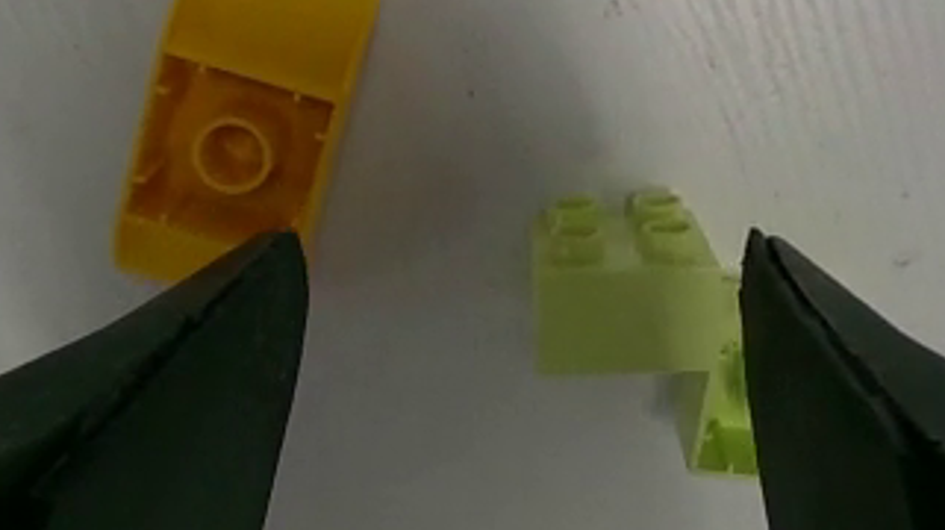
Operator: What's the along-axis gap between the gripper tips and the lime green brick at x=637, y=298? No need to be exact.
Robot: Approximately 2 centimetres.
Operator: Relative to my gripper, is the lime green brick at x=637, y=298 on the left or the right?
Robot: Right!
